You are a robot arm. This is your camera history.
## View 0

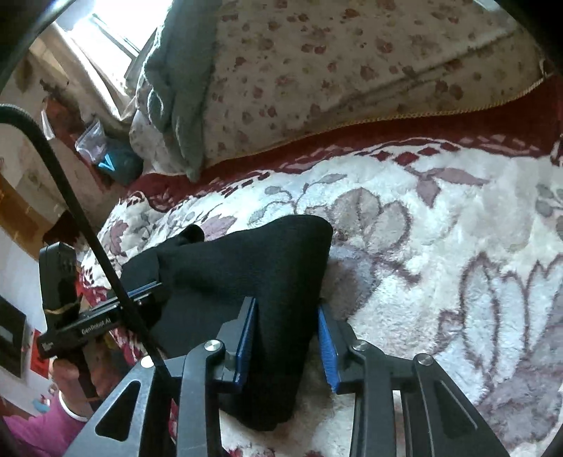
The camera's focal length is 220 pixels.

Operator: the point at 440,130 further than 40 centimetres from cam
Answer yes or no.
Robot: no
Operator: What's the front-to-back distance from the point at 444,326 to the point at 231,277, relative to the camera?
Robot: Relative to the point at 444,326, the point at 231,277 is further back by 5.9 centimetres.
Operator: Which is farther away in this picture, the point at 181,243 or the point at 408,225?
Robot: Of the two, the point at 181,243 and the point at 408,225, the farther is the point at 181,243.
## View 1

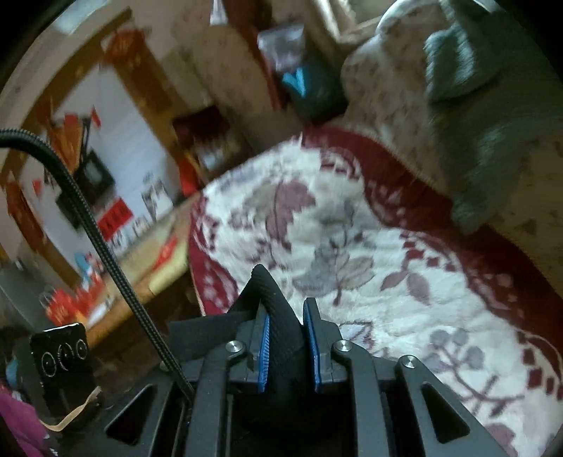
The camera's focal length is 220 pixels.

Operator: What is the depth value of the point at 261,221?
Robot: The estimated depth of the point at 261,221 from the camera is 40.7 centimetres.
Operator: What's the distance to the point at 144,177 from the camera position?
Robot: The depth of the point at 144,177 is 148.2 centimetres.
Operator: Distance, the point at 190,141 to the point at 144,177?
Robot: The direct distance between the point at 190,141 and the point at 144,177 works out to 72.2 centimetres.
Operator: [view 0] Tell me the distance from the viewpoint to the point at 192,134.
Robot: The camera sees the point at 192,134 at a depth of 47.0 centimetres.
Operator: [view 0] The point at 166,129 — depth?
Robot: By my estimate, the point at 166,129 is 53.0 centimetres from the camera.
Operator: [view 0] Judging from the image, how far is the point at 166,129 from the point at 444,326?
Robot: The estimated distance from the point at 444,326 to the point at 166,129 is 76.0 centimetres.
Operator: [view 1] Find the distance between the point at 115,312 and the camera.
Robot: The point at 115,312 appears at a camera distance of 61.1 centimetres.
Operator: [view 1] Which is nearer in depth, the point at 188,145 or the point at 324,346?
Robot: Checking the point at 188,145 against the point at 324,346, the one with less depth is the point at 324,346.
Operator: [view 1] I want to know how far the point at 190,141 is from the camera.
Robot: In camera coordinates, the point at 190,141 has a depth of 110.2 centimetres.
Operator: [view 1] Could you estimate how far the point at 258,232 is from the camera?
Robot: From where the picture was taken, the point at 258,232 is about 40.2 centimetres away.
